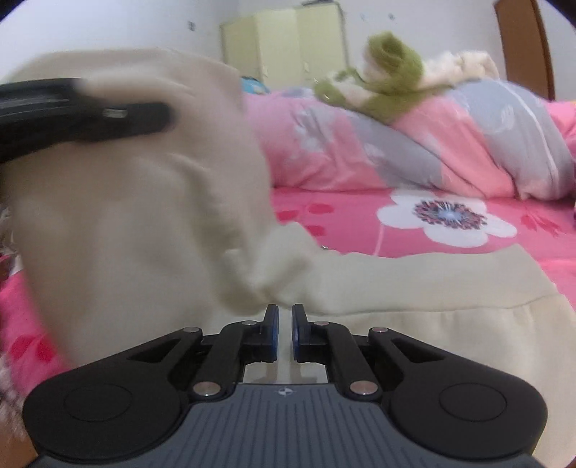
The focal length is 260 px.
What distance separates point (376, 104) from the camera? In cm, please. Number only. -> 44.1
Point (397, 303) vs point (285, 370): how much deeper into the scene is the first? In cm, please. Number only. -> 5.8
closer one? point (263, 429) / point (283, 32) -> point (263, 429)
